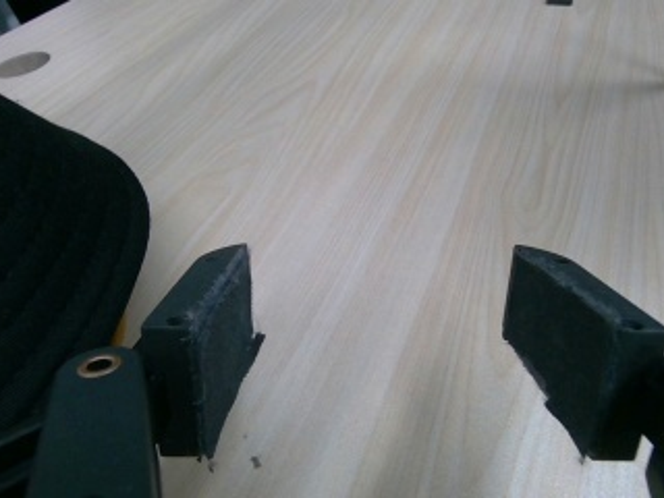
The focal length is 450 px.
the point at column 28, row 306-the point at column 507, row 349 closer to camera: The point at column 28, row 306.
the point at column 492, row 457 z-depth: 6.0 in.
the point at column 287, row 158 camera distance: 10.9 in.
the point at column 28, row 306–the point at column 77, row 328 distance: 0.7 in.
